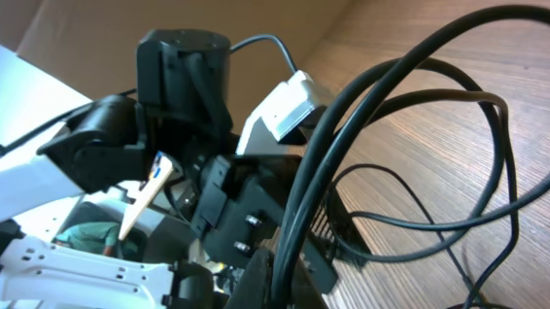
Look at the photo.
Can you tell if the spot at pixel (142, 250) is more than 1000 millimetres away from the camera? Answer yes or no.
yes

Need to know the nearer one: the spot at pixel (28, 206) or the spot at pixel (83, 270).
the spot at pixel (28, 206)

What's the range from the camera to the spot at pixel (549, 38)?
357 millimetres

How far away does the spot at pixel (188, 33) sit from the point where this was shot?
244 millimetres

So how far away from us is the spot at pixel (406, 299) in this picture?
343 millimetres

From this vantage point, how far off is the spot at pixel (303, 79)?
201 millimetres

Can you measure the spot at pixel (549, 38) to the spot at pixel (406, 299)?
343 millimetres

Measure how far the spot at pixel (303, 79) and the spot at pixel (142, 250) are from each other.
2758 millimetres

